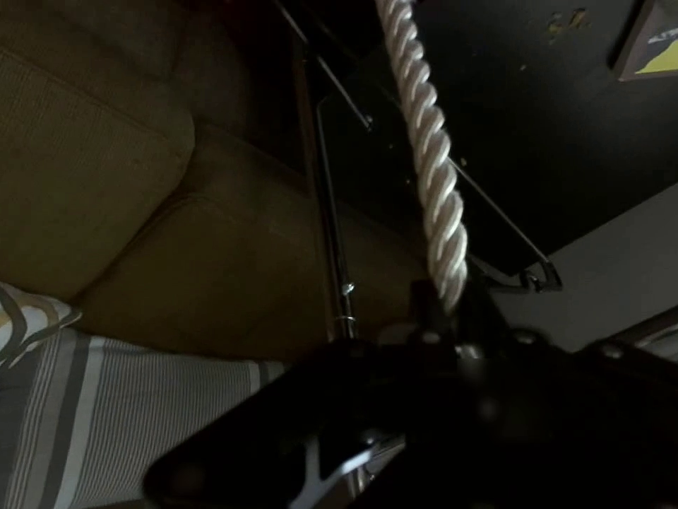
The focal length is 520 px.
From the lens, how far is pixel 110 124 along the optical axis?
603mm

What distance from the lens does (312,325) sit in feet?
3.337

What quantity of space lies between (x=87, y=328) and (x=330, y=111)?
59.0cm

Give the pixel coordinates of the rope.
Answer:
(436, 169)

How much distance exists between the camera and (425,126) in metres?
0.179

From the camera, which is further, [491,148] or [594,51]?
[491,148]

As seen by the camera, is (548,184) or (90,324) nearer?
(548,184)

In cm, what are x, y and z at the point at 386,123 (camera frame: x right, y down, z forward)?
(5.9, -16.3, 64.6)

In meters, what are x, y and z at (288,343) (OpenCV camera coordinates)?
(-0.103, 0.182, 1.065)

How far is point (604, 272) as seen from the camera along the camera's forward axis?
105.5 cm

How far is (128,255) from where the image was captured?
2.512ft

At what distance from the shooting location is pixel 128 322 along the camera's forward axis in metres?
0.906

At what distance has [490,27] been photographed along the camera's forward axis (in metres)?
0.554

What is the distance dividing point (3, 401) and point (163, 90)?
0.547 meters

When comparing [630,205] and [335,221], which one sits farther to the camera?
[630,205]

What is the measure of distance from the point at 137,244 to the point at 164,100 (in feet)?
0.690

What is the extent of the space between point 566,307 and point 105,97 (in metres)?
0.946

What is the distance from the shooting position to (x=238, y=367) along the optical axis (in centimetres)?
108.5
